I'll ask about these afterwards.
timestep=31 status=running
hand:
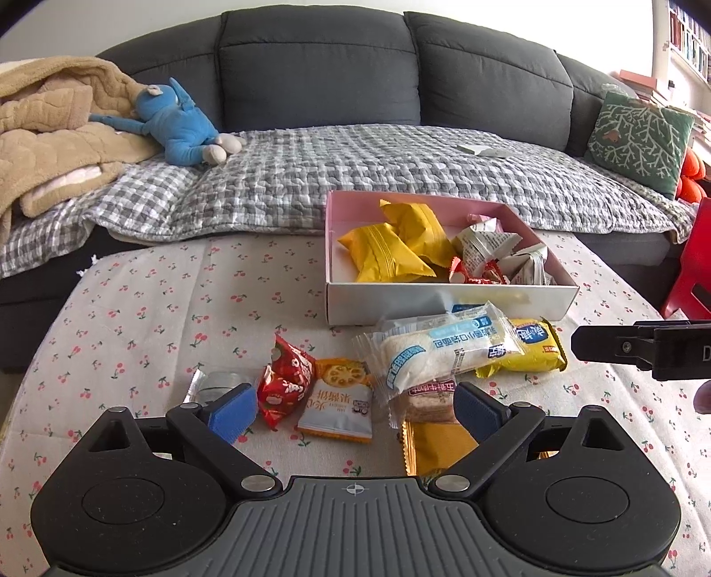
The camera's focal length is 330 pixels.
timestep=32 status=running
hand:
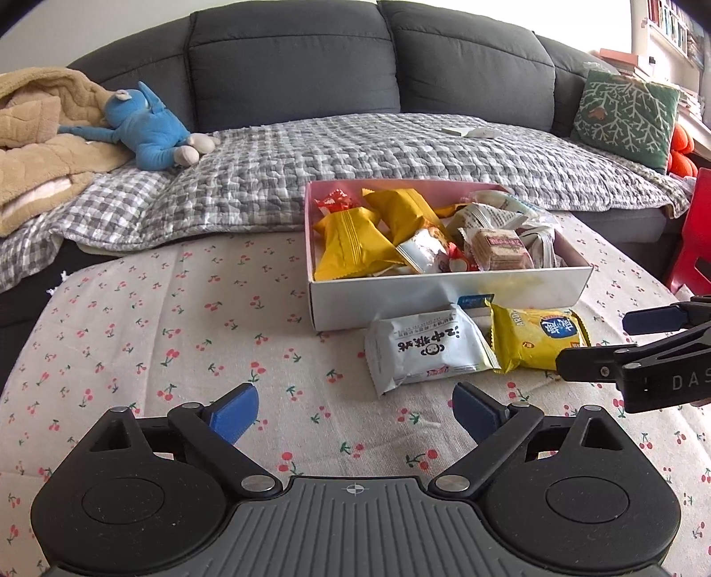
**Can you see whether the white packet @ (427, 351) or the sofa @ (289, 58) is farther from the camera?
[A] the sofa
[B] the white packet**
A

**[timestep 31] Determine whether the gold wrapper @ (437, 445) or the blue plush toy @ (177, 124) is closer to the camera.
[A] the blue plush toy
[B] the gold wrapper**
B

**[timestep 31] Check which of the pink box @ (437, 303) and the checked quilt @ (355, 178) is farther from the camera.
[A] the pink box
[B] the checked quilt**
B

